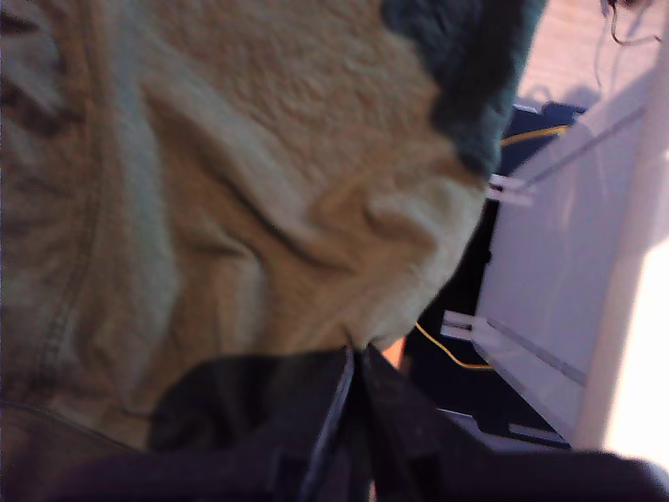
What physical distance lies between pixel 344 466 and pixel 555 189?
22.44 inches

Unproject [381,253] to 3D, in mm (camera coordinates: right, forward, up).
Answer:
(12, 170, 3)

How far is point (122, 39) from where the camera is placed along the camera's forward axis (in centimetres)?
16.8

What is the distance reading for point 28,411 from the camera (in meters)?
0.17

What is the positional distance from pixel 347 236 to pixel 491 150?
6.2 cm

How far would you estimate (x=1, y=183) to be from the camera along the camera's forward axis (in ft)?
0.55

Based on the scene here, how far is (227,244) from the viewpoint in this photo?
0.560 ft

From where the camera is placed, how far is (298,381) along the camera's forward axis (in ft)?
0.55

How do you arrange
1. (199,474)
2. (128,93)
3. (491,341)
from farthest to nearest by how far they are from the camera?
(491,341), (128,93), (199,474)

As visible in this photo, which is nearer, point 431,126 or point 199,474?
point 199,474

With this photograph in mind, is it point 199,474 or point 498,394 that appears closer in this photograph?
point 199,474

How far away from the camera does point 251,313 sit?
171 mm

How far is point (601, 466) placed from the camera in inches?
2.15

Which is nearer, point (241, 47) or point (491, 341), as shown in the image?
point (241, 47)

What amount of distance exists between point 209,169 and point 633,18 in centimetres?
102.9

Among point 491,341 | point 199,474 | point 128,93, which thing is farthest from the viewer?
point 491,341

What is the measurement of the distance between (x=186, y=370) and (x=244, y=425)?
0.03m

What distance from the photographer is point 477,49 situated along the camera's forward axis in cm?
17.6

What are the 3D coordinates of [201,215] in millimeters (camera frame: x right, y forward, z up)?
(-52, 171, 16)

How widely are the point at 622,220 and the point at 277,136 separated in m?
0.14

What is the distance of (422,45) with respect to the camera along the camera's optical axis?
6.91 inches

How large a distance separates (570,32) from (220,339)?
3.199ft

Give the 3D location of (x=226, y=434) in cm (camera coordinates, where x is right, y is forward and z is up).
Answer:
(-4.3, 17.2, -6.3)
